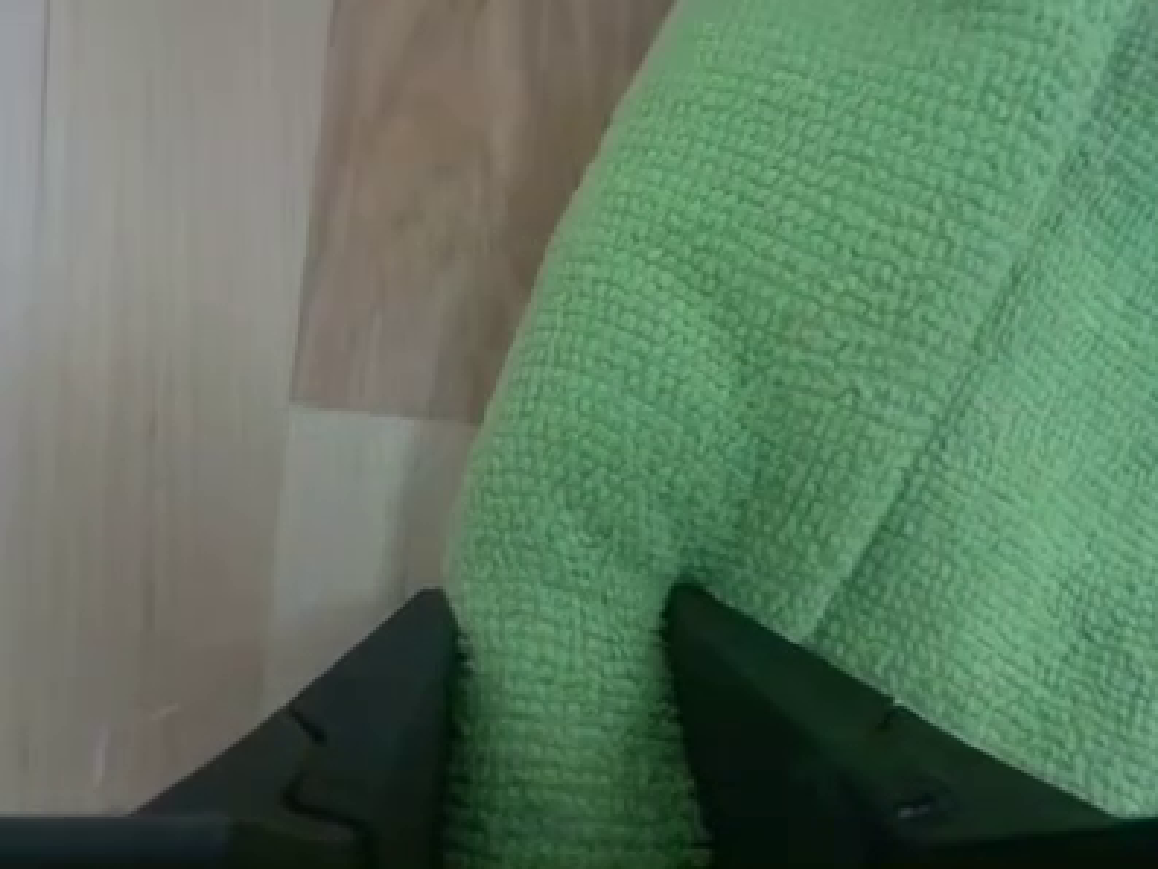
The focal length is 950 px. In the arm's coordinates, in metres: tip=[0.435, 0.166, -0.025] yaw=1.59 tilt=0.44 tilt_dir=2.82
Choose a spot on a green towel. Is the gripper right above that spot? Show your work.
Green towel: pixel (570, 526)
Where the gripper would land: (556, 620)
Gap right in the image ≈ -0.004 m
Gap up in the image ≈ 0.011 m
Image right, in the arm's axes = (cos(yaw), sin(yaw)) = (cos(1.59), sin(1.59)) = (-0.019, 1.000)
Image up, in the arm's axes = (-sin(yaw), cos(yaw)) = (-1.000, -0.019)
Move = gap right * image right + gap up * image up = -0.004 * (-0.019, 1.000) + 0.011 * (-1.000, -0.019) = (-0.011, -0.004) m
New position = tip + move = (0.435, 0.166) + (-0.011, -0.004) = (0.424, 0.162) m
Distance to move = sqrt((-0.011)^2 + (-0.004)^2) = 0.012 m
Lined up (within 0.02 m)? 0.012 < 0.02, so yes
